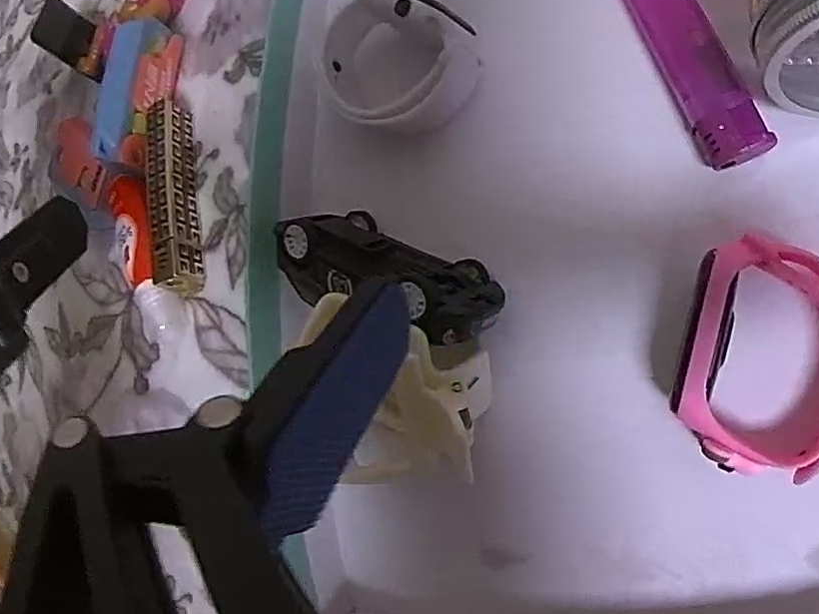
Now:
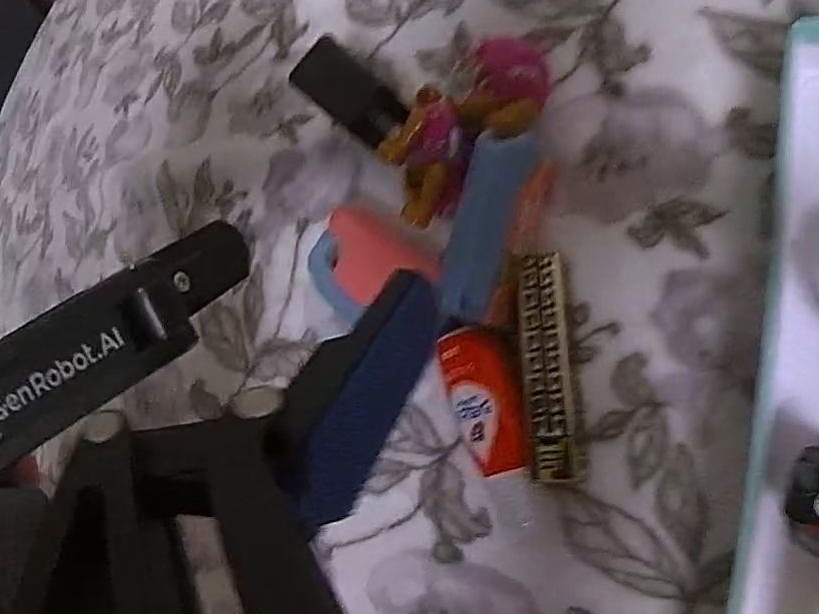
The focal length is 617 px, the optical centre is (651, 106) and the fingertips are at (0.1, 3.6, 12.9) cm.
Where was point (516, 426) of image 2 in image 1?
[146, 243]
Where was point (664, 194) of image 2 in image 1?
[248, 38]
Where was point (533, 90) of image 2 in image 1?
out of view
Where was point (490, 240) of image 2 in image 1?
[119, 97]
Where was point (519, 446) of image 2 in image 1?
[148, 259]
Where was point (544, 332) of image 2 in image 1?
[158, 162]
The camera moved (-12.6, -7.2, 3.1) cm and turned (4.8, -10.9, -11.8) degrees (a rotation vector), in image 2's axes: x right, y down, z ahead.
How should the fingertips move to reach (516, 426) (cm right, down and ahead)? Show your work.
Same point in image 1: (146, 243)
Lens distortion: too large to triangulate
Depth by eye ≈ 17.8 cm
Right of the camera ≈ -4.4 cm
Down from the camera ≈ 10.4 cm
Offset = (right, down, depth) - fingertips = (-4.4, 10.4, 17.8) - (0.1, 3.6, 12.9) = (-4.5, 6.8, 4.9) cm
If I closed now, would that point be between the fingertips? no
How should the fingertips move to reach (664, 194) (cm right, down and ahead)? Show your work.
Same point in image 1: (248, 38)
Lens distortion: too large to triangulate
Depth by eye ≈ 22.6 cm
Right of the camera = (x - centre x) · depth / focal length = (664 - 651) · 22.6 / 617 = 0.5 cm
Down from the camera = (y - centre y) · depth / focal length = (194 - 106) · 22.6 / 617 = 3.2 cm
Offset = (right, down, depth) - fingertips = (0.5, 3.2, 22.6) - (0.1, 3.6, 12.9) = (0.4, -0.4, 9.7) cm
If I closed now, would that point be between the fingertips? no
